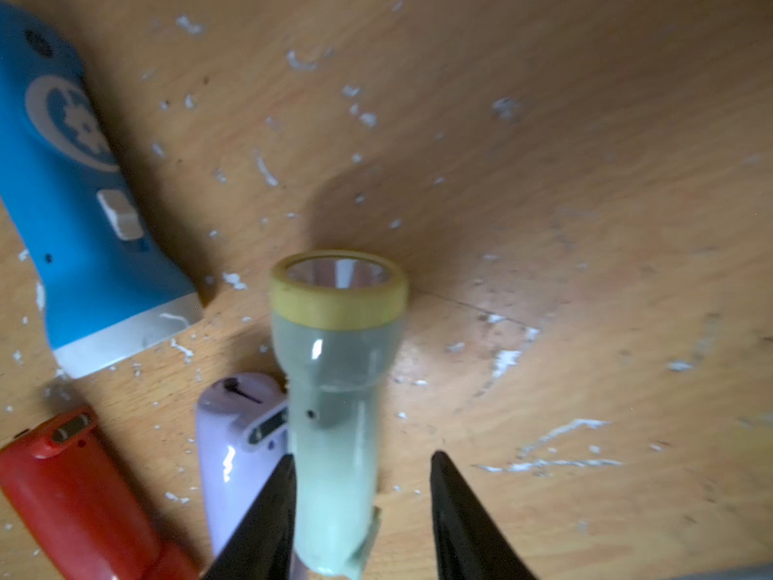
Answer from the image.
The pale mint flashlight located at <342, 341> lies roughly 4 centimetres from the fingertips.
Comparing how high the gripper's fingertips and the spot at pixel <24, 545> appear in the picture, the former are higher.
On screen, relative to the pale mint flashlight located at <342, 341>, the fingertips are lower.
